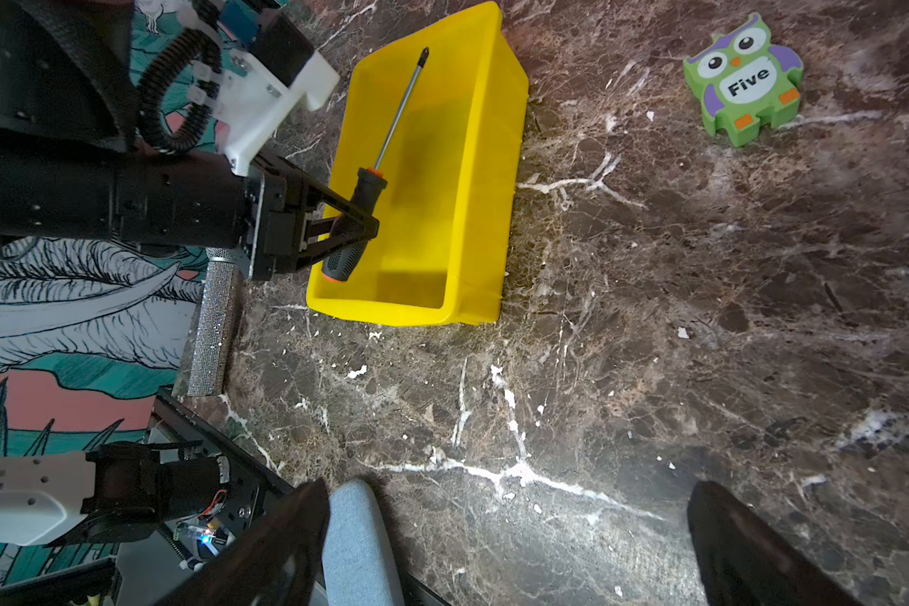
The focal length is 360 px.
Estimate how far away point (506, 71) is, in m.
0.297
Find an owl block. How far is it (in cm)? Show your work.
Pixel: (744, 75)
Edge pixels: (715, 38), (775, 127)
Apparent span = √((775 − 715)² + (127 − 38)²) = 107 px
True span ≈ 6.9 cm
Distance = focal length × true span / apparent span = 360 × 6.9 / 107 = 23.2 cm
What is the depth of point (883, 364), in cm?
18.7
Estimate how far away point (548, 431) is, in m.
0.271
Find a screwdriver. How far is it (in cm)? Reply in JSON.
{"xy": [343, 261], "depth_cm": 30.9}
